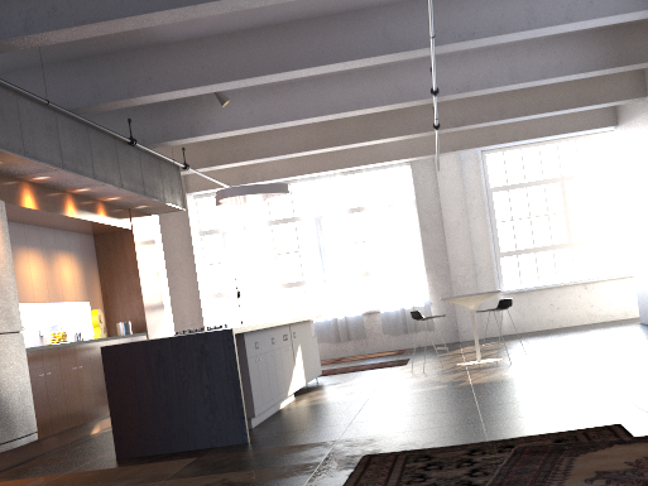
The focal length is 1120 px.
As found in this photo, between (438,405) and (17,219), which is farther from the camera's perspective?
(17,219)

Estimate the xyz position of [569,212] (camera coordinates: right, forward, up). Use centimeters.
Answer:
(492, 2275, 59)

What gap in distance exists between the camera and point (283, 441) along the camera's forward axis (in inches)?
351

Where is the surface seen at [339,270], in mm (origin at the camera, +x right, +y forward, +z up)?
(305, 22850, -575)

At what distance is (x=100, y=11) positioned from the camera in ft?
29.0

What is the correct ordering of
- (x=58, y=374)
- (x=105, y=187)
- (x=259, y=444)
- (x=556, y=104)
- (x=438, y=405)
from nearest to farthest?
(x=259, y=444) → (x=438, y=405) → (x=58, y=374) → (x=105, y=187) → (x=556, y=104)

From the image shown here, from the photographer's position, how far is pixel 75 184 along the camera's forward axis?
1206 cm

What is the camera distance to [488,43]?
38.3 feet

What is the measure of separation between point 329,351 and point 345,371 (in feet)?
18.0

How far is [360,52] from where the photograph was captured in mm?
11524

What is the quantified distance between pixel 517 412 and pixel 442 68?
6.63 meters

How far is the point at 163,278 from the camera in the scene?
2330 cm

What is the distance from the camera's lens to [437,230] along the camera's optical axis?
22728 mm

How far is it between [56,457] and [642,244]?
38.7ft

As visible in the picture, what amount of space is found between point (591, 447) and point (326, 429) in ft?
11.2

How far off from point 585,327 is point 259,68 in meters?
11.6

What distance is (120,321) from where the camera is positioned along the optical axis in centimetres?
1493

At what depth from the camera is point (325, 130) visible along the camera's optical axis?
1740cm

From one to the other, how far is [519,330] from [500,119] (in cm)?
671

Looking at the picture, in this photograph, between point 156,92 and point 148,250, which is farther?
point 148,250

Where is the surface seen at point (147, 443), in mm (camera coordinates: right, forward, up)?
(-1478, 9217, -1678)

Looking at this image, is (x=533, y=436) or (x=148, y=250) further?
(x=148, y=250)

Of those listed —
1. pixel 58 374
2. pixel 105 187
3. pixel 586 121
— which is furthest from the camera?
pixel 586 121
